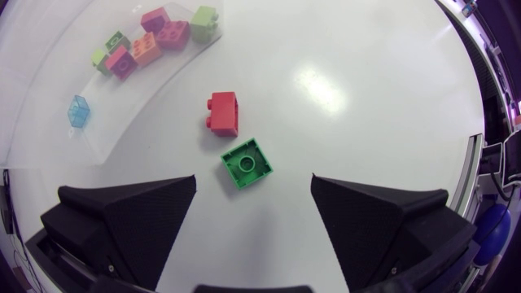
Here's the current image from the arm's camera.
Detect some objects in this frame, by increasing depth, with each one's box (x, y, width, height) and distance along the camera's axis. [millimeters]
- green toy brick: [105, 31, 26, 24], 90 mm
- red toy brick: [141, 7, 29, 27], 106 mm
- red toy brick: [105, 45, 33, 36], 111 mm
- orange toy brick: [133, 32, 29, 35], 124 mm
- red toy brick: [156, 21, 34, 29], 139 mm
- red toy brick: [206, 92, 33, 45], 143 mm
- green toy brick: [221, 138, 52, 52], 153 mm
- lime green toy brick: [190, 6, 29, 37], 159 mm

